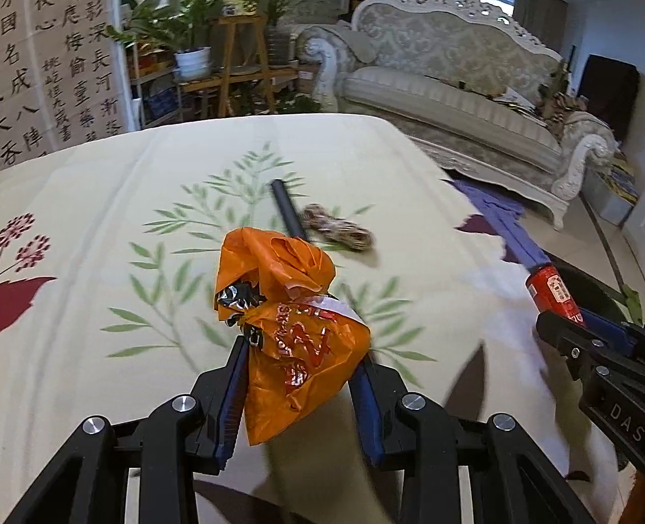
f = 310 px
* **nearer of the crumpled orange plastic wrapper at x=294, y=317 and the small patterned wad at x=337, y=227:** the crumpled orange plastic wrapper
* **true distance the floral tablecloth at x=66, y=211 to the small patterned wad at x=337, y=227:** 24.6 centimetres
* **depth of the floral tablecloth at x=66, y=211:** 21.2 centimetres
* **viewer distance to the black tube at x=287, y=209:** 22.2 centimetres
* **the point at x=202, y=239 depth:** 20.2 centimetres
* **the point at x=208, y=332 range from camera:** 15.3 centimetres
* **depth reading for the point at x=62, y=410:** 10.3 centimetres
